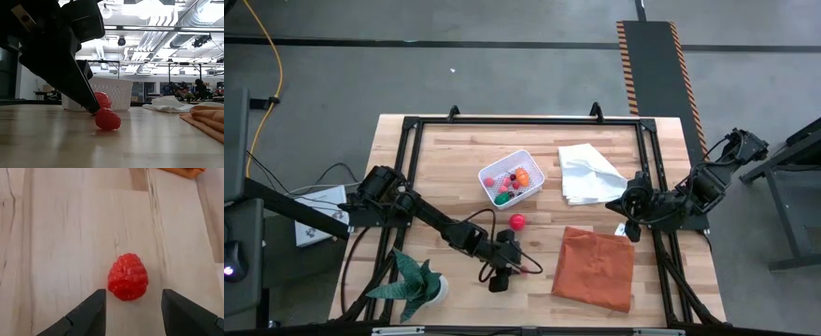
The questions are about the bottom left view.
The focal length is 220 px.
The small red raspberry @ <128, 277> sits 1.7 cm from the gripper's fingertips.
